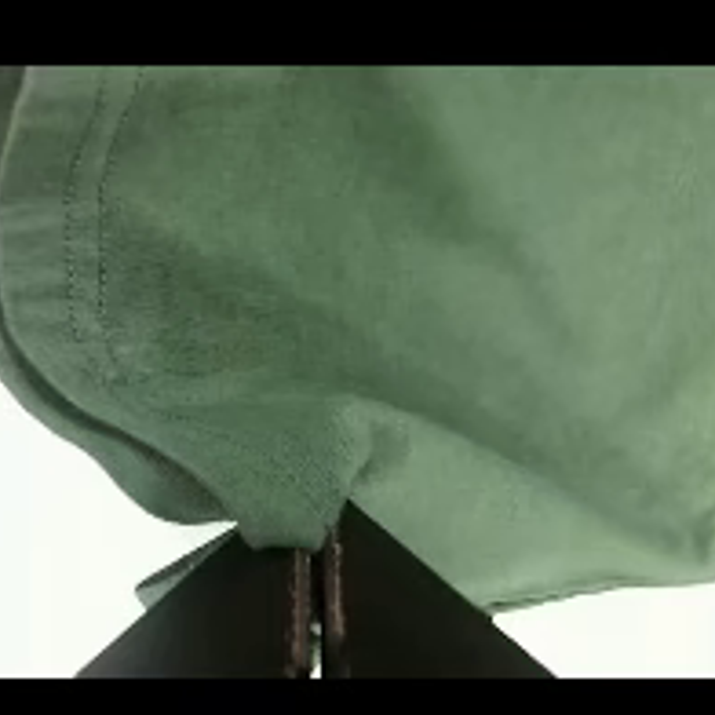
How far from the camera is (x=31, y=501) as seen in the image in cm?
18.4

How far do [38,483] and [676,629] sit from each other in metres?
0.269

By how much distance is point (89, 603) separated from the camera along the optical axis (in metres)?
0.199

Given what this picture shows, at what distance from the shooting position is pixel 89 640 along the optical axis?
0.202 meters

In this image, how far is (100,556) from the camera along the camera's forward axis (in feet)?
0.643

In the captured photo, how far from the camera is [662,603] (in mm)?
335

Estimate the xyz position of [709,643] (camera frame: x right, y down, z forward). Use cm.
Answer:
(14.8, 12.0, 36.9)

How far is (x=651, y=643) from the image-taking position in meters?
0.345

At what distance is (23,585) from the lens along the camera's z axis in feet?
0.619

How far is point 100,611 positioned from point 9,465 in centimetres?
4.5

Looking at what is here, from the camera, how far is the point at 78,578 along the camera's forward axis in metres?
0.195

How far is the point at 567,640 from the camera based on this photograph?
31.3 cm

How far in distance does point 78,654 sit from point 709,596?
0.255 meters

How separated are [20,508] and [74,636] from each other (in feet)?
0.123

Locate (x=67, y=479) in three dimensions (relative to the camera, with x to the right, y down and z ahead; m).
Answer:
(-0.062, 0.026, 0.186)

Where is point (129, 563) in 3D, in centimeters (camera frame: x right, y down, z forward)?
(-5.3, 4.8, 20.0)
